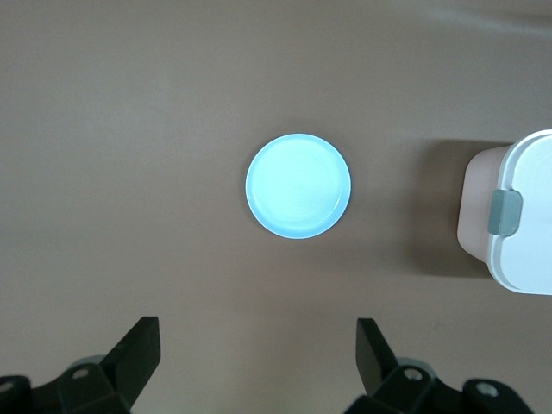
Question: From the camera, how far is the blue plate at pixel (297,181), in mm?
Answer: 604 millimeters.

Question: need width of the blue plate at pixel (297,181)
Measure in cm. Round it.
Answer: 18 centimeters.

